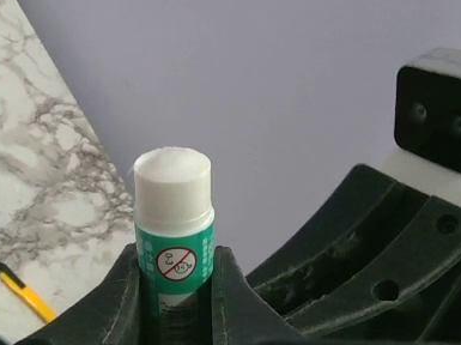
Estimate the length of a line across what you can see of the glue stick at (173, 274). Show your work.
Real size ~ 1.7 cm
Opposite edges: (141, 274), (211, 274)
Size in pixels = 211 - 141 = 70 px
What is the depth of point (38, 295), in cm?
52.4
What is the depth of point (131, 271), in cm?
11.7
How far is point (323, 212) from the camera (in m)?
0.190
